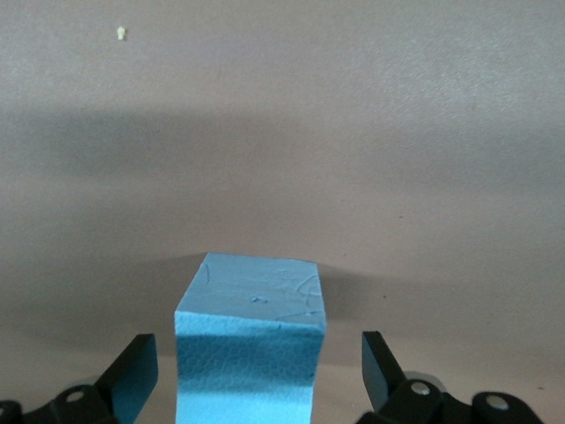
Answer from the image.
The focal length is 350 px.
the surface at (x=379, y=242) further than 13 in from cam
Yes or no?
no
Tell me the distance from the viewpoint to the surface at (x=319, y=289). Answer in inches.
roughly 6.3 in
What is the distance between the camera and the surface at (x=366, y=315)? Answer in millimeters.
roughly 199 mm
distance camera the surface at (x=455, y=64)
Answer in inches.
roughly 6.3 in
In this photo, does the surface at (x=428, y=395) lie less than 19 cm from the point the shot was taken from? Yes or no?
yes
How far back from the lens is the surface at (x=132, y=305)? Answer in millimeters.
roughly 201 mm
